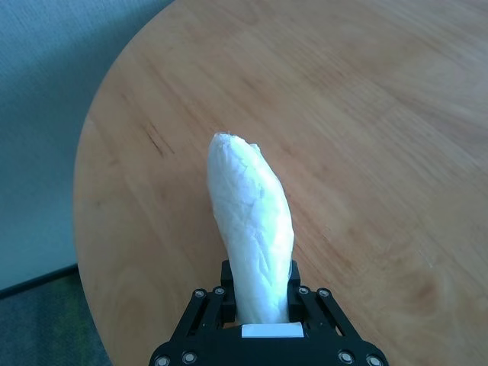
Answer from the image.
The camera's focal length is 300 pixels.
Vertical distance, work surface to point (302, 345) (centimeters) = 9
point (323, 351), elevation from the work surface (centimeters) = 9
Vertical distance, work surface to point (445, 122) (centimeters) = 0
